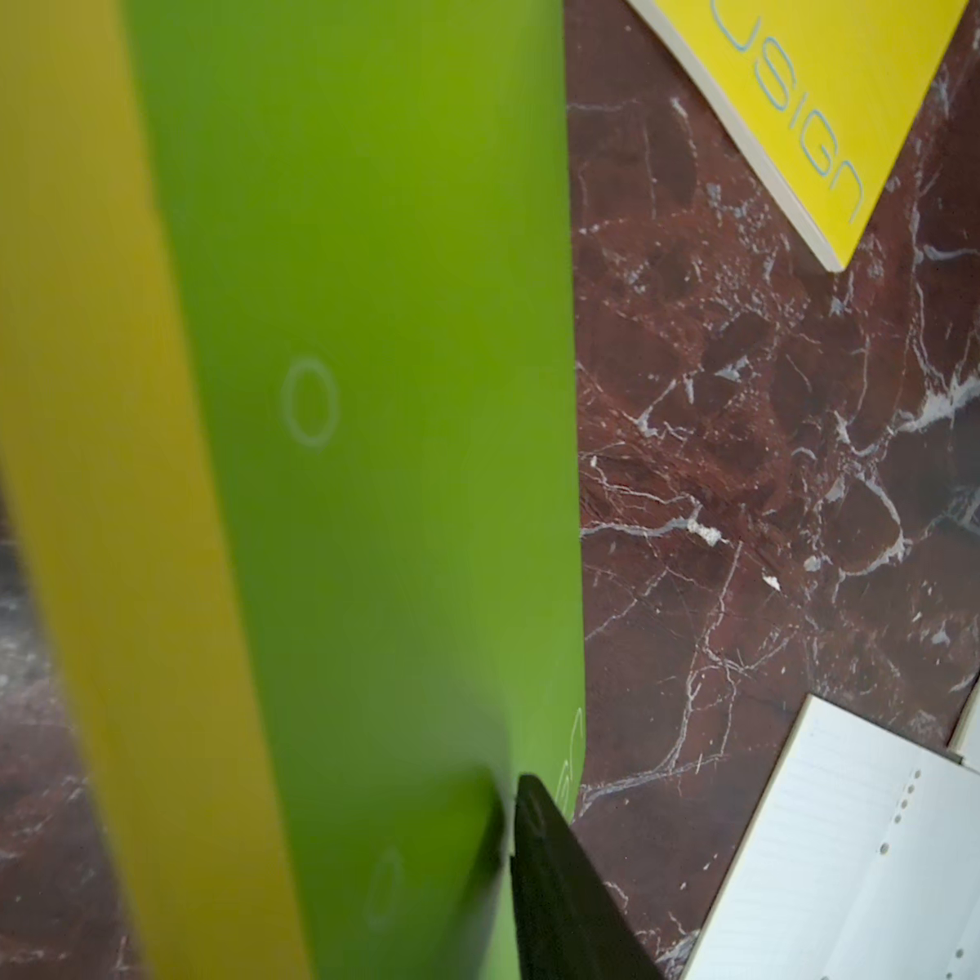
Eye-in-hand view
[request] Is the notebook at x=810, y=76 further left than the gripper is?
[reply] no
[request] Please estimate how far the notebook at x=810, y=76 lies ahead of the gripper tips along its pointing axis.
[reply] 14.9 cm
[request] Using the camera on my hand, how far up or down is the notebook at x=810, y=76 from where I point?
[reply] 11.9 cm up
